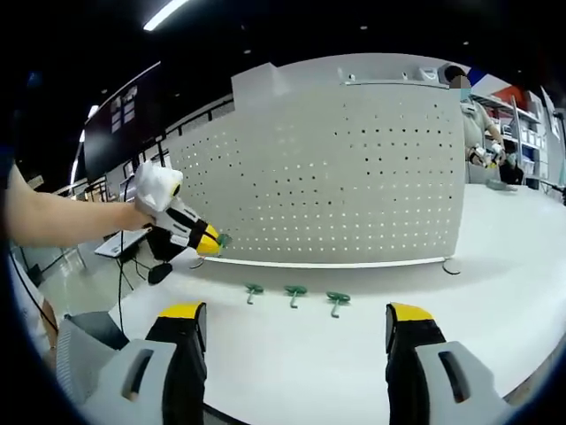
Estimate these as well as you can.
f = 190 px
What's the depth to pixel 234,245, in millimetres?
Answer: That's 471 millimetres.
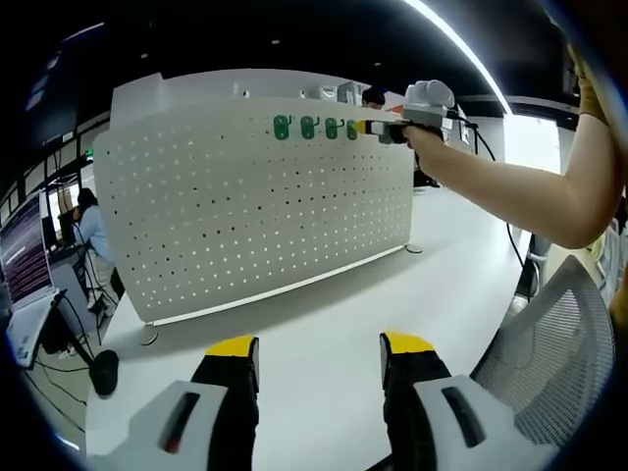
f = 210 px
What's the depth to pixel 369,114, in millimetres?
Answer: That's 391 millimetres.
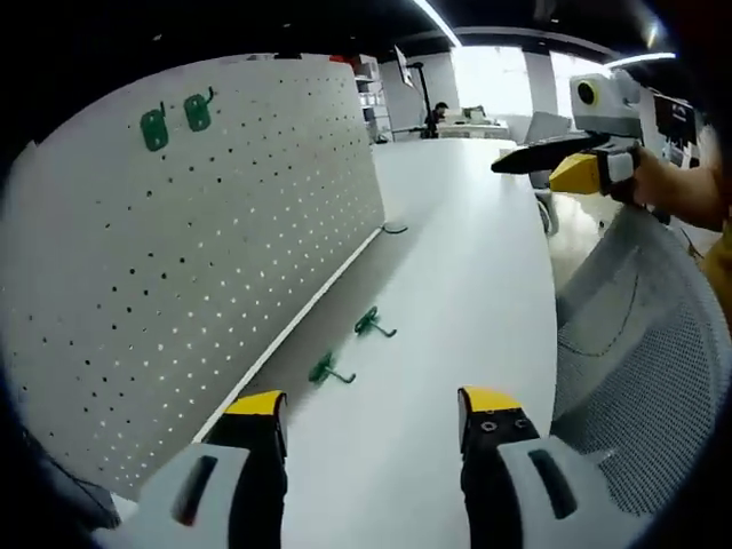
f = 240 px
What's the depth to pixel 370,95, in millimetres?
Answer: That's 3388 millimetres.
